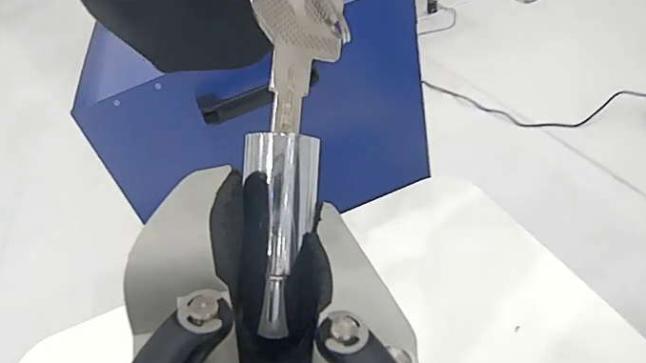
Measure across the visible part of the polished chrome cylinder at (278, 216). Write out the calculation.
Physical span ≈ 4.8 cm
Endpoints: (273, 338), (282, 134)
Span in pixels = √((282 - 273)² + (338 - 134)²) = 204 px
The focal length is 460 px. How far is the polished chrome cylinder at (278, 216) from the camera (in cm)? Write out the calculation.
Distance = focal length × physical span / span in pixels = 460 × 4.8 / 204 = 10.8 cm
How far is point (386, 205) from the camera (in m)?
0.567
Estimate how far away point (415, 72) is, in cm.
57.1
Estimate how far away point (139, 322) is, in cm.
9.1
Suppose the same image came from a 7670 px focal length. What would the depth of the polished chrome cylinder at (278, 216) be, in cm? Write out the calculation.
Distance = focal length × physical span / span in pixels = 7670 × 4.8 / 204 = 180.5 cm
